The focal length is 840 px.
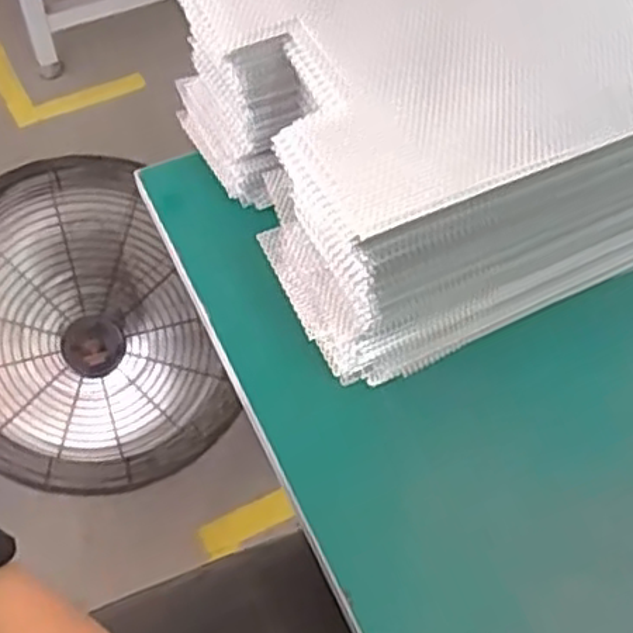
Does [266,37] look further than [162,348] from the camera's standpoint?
No

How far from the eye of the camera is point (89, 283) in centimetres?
104.6

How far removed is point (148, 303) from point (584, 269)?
0.631 m

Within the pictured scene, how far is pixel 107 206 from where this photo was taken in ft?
3.450

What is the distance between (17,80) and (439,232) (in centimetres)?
147.6

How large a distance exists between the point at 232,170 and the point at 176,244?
0.216ft

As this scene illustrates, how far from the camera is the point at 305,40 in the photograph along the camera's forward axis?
0.527 m

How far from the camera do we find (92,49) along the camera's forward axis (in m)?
1.709

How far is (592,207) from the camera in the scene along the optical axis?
511 mm

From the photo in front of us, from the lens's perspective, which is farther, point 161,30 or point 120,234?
point 161,30

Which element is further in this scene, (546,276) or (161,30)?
(161,30)

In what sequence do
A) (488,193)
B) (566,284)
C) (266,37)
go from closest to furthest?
(488,193) < (266,37) < (566,284)

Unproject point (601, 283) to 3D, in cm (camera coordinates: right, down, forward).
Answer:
(19.4, -2.3, 58.3)

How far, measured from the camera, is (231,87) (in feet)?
1.738

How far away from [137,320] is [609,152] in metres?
0.712

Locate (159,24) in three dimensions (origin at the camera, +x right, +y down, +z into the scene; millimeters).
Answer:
(-317, -588, 1679)

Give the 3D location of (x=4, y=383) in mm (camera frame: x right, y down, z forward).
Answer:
(-394, 84, 1043)

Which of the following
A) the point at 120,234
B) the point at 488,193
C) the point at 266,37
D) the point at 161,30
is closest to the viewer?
the point at 488,193

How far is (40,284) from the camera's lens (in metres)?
1.031

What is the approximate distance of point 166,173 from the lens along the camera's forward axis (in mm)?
624

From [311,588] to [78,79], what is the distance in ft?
4.814

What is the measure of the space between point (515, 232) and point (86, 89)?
4.642 feet

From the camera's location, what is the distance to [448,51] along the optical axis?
56.6 centimetres
